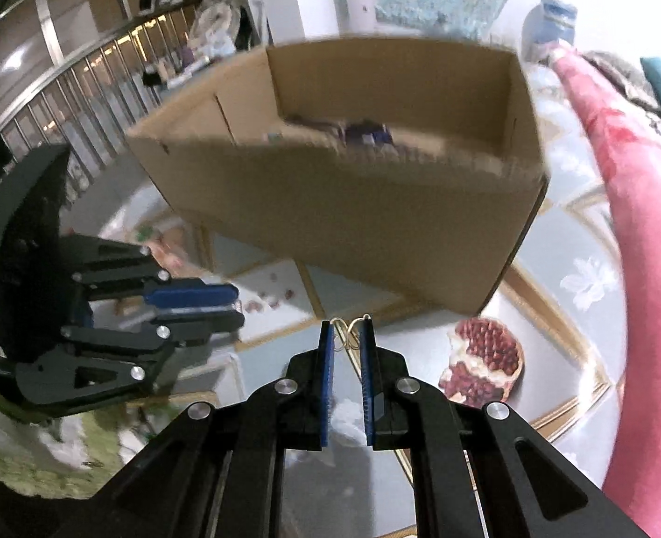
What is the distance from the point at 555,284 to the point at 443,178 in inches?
5.48

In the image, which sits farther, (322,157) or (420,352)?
(420,352)

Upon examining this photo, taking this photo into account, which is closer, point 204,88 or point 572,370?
point 572,370

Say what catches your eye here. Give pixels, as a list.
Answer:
- glass cabinet (63, 70)
- red floral quilt (660, 281)

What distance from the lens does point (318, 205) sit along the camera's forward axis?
0.155 meters

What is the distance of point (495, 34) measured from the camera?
4.046 ft

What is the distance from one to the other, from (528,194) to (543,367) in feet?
0.393

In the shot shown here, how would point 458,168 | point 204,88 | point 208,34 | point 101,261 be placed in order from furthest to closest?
point 208,34 → point 204,88 → point 101,261 → point 458,168

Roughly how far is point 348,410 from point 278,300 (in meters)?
0.097

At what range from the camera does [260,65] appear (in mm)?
305

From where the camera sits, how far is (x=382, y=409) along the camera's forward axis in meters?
0.073

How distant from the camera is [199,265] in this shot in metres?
0.255

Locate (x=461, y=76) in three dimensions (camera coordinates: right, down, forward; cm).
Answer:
(12.8, -19.3, 22.1)

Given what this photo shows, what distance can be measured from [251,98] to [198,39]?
6.289ft

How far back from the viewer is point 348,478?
0.454 ft

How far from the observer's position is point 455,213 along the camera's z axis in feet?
0.374

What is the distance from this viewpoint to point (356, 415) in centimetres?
16.0

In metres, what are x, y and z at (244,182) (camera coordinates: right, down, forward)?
(-0.054, -0.053, 0.169)
